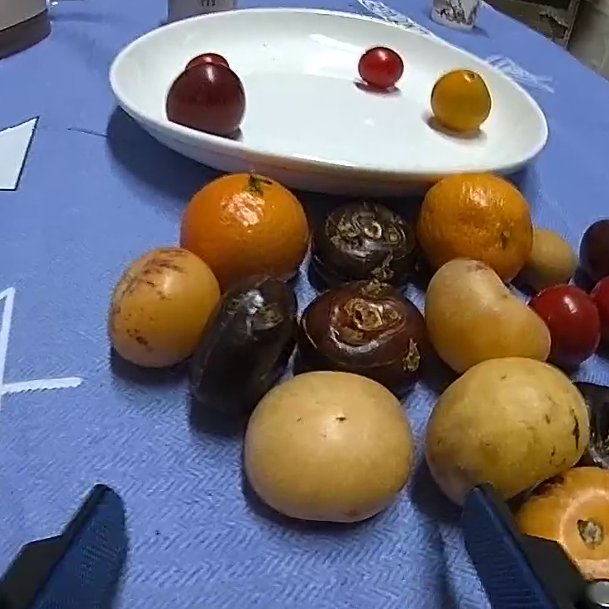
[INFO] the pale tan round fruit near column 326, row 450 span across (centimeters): 4.2
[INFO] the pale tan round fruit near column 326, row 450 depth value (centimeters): 11.8
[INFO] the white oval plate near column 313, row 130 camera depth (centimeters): 25.9
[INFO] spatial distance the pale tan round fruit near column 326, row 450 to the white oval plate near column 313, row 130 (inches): 8.0
